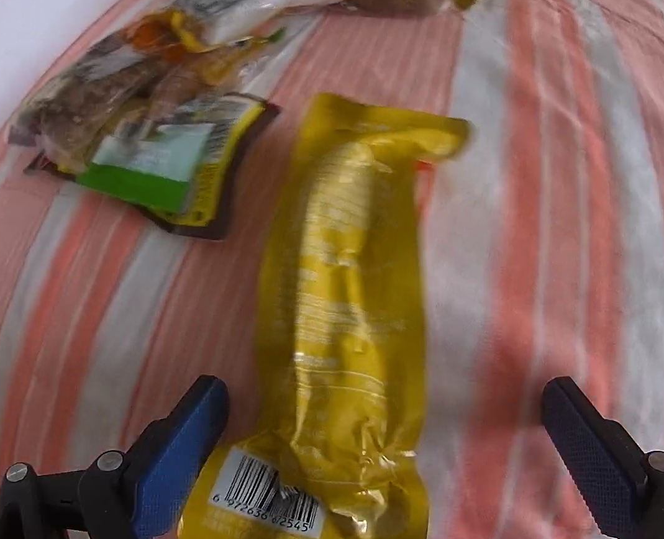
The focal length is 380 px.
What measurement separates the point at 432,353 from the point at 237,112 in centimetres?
9.7

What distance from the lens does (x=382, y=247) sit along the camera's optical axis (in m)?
0.09

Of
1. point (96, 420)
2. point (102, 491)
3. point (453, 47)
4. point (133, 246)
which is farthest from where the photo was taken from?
point (453, 47)

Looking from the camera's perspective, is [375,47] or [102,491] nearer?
[102,491]

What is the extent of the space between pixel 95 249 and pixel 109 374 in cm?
4.3

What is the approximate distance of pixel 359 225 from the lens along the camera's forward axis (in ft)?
0.29

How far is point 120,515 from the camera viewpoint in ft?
0.17

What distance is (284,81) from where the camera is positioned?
5.08 inches

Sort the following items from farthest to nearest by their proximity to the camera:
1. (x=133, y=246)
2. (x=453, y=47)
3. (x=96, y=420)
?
(x=453, y=47) → (x=133, y=246) → (x=96, y=420)

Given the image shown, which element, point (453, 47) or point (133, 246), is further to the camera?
point (453, 47)

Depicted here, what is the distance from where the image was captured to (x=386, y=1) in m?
0.14

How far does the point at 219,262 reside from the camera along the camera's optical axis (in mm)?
104

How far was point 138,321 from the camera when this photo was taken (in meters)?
0.10

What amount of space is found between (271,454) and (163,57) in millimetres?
147

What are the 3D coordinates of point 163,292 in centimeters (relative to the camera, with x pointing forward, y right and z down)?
(10.3, -4.8, 0.7)

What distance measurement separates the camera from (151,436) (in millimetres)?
76

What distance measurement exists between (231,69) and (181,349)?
4.10 inches

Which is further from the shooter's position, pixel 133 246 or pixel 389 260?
pixel 133 246

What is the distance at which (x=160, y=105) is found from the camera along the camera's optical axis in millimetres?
124

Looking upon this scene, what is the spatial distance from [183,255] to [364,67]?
0.301 ft

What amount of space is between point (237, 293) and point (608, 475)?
0.10m

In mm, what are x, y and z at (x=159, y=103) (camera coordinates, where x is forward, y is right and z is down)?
(124, -67, -61)

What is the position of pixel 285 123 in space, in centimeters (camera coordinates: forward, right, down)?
(12.0, -1.6, -4.8)
